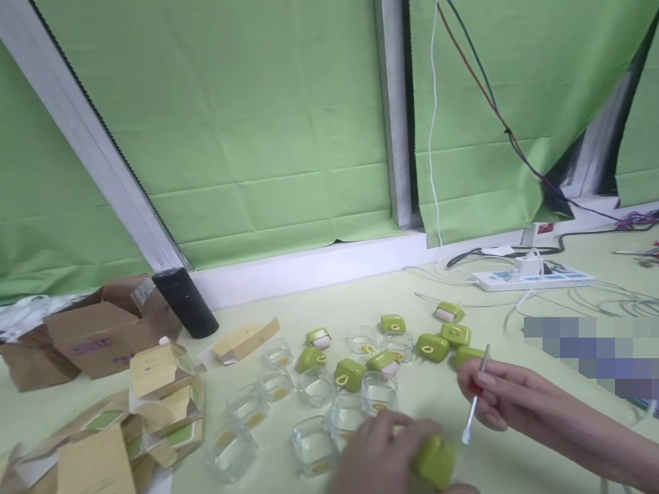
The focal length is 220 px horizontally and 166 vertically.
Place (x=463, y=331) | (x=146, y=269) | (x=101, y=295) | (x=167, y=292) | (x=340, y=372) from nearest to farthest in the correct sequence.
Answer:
(x=340, y=372), (x=463, y=331), (x=167, y=292), (x=101, y=295), (x=146, y=269)

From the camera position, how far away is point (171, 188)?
544mm

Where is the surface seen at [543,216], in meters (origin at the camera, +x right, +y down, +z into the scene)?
(0.701, -0.135, 0.770)

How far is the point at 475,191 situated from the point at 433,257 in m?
0.315

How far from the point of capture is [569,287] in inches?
20.37

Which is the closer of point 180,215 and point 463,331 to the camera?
point 463,331

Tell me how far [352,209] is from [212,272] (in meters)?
0.493

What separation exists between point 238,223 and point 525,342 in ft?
2.354

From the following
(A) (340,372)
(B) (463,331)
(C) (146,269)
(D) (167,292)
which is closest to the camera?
(A) (340,372)

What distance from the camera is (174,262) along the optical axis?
601mm

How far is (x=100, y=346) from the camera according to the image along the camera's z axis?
1.330ft

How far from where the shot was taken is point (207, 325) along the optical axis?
520mm

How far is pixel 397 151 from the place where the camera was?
652mm

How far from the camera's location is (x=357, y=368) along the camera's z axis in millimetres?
339

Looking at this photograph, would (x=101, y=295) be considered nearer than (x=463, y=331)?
No

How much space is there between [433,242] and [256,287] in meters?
0.585

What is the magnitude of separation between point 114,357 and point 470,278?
0.864 m

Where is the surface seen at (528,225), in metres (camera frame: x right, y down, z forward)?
(0.669, -0.098, 0.787)

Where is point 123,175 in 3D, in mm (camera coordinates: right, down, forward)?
(-498, -228, 493)

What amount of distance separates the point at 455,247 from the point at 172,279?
32.36 inches

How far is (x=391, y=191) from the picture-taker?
72.5 centimetres

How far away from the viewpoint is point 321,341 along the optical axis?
42.4 centimetres

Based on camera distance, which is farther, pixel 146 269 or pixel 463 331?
pixel 146 269
